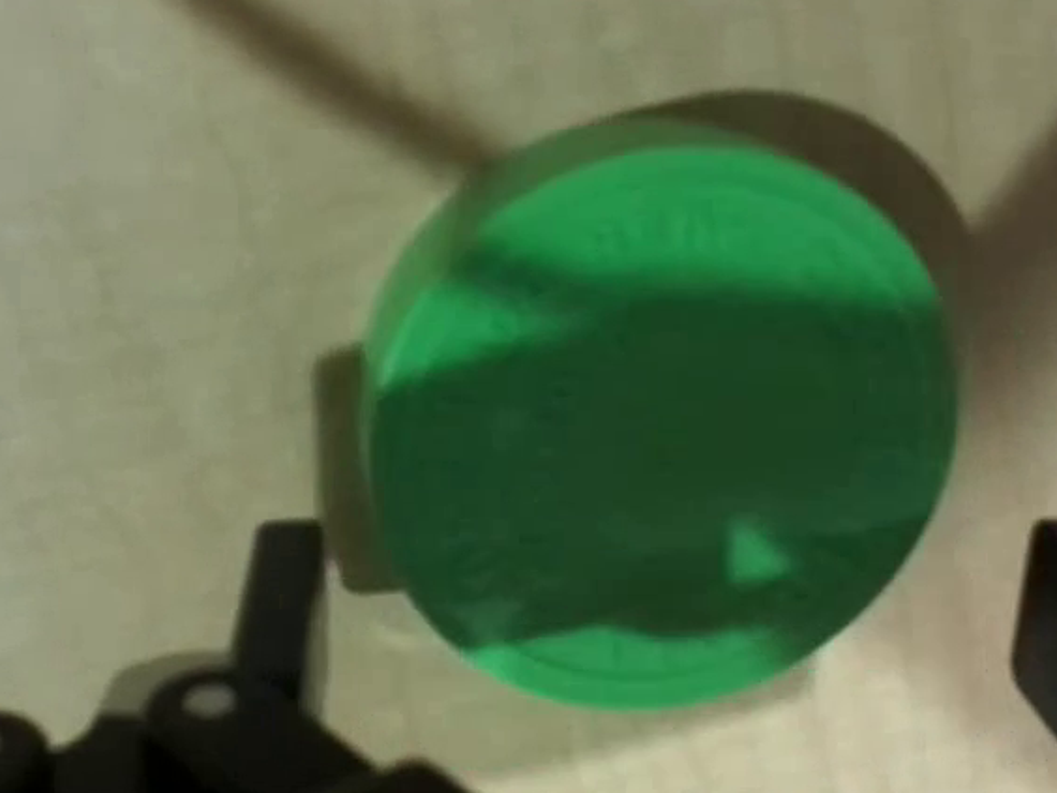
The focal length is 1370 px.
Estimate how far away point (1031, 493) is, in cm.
19.4
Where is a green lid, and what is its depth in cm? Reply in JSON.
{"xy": [664, 403], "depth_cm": 15.3}
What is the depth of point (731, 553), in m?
0.16
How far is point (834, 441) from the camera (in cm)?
15.6
